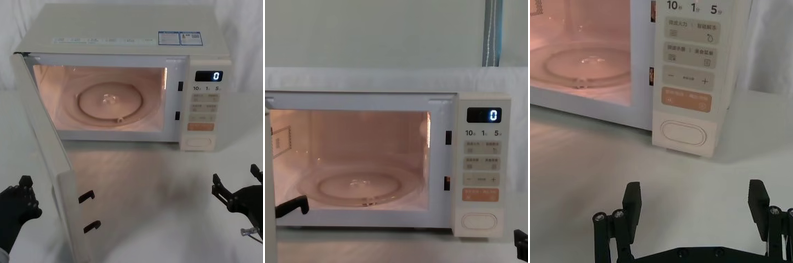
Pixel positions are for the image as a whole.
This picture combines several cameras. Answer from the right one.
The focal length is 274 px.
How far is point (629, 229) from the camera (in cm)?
14.5
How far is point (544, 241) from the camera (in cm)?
24.3
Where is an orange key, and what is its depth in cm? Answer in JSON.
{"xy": [686, 101], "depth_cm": 31.5}
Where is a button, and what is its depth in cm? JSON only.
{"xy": [684, 133], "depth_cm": 33.6}
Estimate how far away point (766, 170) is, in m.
0.35
